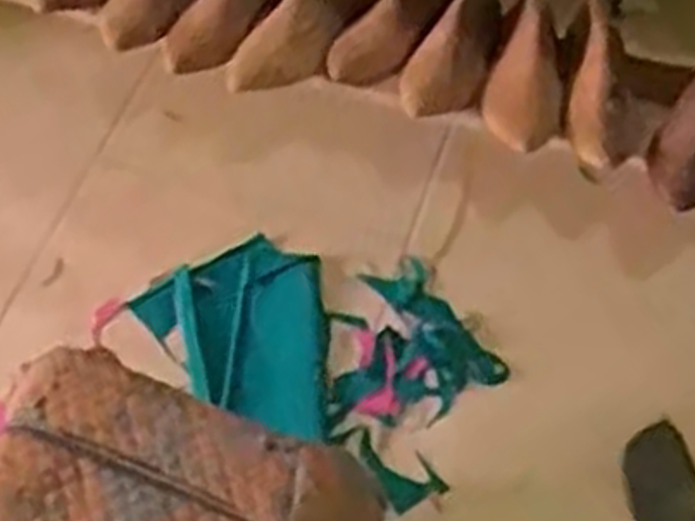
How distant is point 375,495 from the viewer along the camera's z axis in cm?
102.7

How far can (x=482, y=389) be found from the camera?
136.3cm

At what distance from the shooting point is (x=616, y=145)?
1307 mm

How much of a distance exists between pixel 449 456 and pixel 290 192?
382 millimetres

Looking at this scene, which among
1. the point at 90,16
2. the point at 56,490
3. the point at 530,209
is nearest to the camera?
the point at 56,490

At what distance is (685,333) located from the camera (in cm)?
139.1

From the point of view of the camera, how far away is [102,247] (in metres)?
1.435

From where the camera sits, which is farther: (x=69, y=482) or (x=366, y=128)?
(x=366, y=128)

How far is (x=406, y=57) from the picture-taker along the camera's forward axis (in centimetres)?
135.5

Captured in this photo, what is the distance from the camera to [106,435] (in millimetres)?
997

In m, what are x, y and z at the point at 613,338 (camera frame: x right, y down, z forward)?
(0.286, 0.085, 1.387)

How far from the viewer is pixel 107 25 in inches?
53.56

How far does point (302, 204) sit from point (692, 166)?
45.4 centimetres

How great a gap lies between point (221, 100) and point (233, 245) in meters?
0.199

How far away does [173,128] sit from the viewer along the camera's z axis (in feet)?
5.047

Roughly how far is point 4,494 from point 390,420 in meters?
0.490

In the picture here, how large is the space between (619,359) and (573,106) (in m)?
0.278

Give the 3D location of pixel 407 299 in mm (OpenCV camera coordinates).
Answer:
(68, 44, 1441)

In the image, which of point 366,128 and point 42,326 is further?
point 366,128

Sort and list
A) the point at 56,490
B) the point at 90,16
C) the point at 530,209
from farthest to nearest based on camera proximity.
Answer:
the point at 530,209, the point at 90,16, the point at 56,490

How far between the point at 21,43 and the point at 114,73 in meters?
0.141

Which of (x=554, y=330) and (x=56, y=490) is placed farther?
(x=554, y=330)

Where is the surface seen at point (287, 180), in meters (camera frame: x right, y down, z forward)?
(-0.072, -0.094, 1.514)
